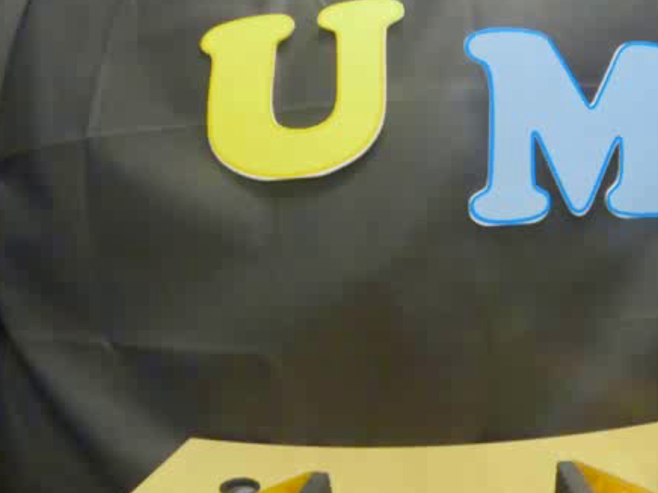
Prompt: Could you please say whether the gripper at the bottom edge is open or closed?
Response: The gripper is open, with its two fingertips well apart.

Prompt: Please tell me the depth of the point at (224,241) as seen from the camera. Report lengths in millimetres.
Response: About 768 mm.

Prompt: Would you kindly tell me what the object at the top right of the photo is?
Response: It is a light blue letter M with a darker blue outline.

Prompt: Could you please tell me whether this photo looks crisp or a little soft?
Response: A little soft.

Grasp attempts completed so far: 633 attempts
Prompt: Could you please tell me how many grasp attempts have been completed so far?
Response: 633 attempts

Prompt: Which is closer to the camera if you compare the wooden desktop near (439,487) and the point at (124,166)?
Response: The wooden desktop near (439,487).

